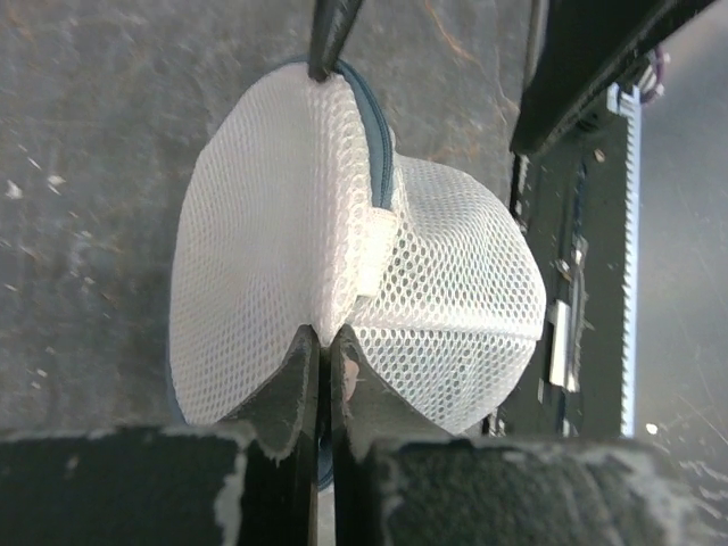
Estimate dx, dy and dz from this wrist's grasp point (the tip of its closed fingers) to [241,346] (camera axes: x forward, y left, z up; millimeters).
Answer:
(14, 30, -6)

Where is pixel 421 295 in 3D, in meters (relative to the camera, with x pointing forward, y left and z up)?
(0.174, -0.020, -0.008)

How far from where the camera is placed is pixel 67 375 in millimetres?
280

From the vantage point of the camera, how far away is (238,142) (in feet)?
0.619

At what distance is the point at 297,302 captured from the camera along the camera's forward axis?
0.137 meters

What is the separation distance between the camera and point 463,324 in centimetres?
18.7

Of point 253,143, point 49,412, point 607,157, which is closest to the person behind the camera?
point 253,143

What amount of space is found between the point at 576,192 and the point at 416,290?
34.3 cm

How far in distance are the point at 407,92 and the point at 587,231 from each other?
0.201 m

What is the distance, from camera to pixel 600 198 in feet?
1.526

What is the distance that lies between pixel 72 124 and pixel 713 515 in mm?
567

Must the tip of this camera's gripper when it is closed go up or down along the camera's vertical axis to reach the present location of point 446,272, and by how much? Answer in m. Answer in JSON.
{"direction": "up", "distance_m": 0.019}

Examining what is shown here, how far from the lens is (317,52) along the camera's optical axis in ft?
0.457

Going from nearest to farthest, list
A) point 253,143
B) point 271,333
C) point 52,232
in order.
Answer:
point 271,333, point 253,143, point 52,232

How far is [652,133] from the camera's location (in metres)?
0.519

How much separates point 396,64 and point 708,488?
43.7 cm

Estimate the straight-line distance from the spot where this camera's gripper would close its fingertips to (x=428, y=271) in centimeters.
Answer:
5.0

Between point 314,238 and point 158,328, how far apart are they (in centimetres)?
21.4

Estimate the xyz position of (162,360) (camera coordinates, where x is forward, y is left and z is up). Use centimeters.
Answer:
(30.1, 12.7, -5.5)

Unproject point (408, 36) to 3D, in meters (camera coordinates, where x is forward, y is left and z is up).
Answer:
(0.448, -0.040, 0.214)

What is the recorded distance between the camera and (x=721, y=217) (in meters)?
0.515

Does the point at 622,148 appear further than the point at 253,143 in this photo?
Yes

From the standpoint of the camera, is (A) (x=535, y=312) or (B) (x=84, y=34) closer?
(A) (x=535, y=312)

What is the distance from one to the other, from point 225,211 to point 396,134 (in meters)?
0.253

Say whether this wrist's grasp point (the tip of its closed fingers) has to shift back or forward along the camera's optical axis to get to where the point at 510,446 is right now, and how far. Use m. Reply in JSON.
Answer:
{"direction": "back", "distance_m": 0.115}

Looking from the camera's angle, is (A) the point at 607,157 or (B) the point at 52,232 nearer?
(B) the point at 52,232

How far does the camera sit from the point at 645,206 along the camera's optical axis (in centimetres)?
48.3
